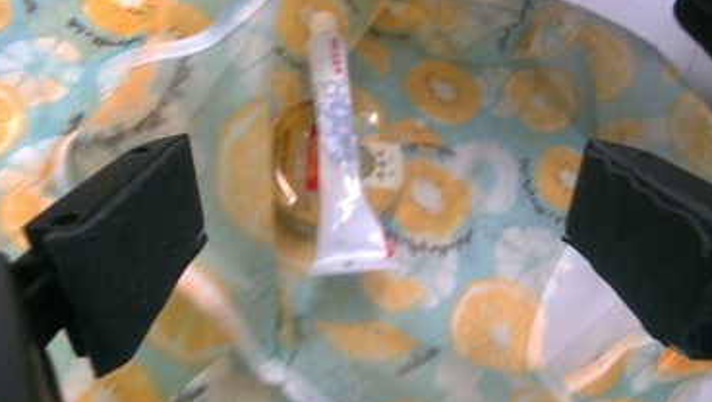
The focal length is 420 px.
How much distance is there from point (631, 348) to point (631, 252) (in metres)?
0.176

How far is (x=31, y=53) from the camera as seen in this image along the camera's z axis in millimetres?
214

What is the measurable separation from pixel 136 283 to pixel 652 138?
0.269 metres

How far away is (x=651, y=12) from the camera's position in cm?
33.1

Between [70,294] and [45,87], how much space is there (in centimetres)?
19.9

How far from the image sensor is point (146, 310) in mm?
77

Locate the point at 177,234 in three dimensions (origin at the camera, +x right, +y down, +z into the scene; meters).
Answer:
(-0.037, 0.007, 0.086)

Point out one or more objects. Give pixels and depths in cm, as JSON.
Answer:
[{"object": "round tin", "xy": [291, 171], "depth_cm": 19.4}]

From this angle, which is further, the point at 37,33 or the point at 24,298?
the point at 37,33

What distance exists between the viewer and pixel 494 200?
0.234 m

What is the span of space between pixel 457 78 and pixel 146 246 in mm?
232

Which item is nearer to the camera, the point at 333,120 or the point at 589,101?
the point at 333,120

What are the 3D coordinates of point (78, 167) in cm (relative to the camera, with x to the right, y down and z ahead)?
(-8.1, -1.0, 12.1)

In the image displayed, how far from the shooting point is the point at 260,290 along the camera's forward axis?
14.9 centimetres

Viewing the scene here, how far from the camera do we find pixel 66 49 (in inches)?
8.63

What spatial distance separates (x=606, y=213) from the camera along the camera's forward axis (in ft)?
0.276

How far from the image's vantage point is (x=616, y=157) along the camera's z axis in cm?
8.3

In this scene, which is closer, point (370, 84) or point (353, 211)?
point (353, 211)
